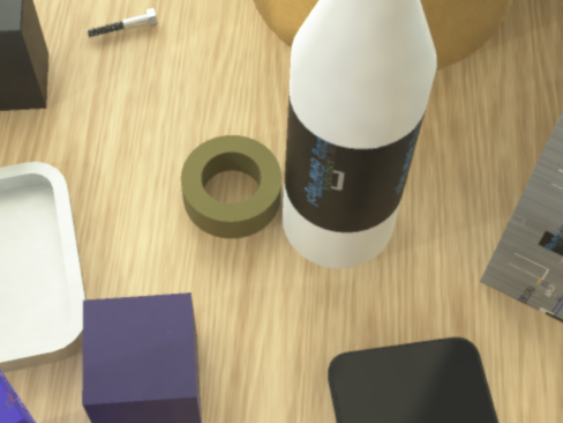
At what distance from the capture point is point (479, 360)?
1.568ft

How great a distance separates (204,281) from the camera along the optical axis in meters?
0.50

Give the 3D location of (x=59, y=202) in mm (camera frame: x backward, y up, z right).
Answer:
(-508, 5, -118)

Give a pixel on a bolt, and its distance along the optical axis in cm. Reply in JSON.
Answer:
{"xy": [126, 23], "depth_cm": 57.8}

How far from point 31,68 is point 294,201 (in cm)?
16.7

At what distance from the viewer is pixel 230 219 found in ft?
1.64

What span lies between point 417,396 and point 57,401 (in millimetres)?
176

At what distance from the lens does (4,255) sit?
0.51 metres

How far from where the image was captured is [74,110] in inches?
21.85

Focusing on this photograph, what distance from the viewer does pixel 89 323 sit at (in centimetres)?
43.6

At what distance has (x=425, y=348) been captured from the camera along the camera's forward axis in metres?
0.48

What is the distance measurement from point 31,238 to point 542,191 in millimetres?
262

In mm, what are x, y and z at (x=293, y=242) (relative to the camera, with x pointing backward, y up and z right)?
(-510, -16, 6)

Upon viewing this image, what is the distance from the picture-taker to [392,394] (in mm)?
468
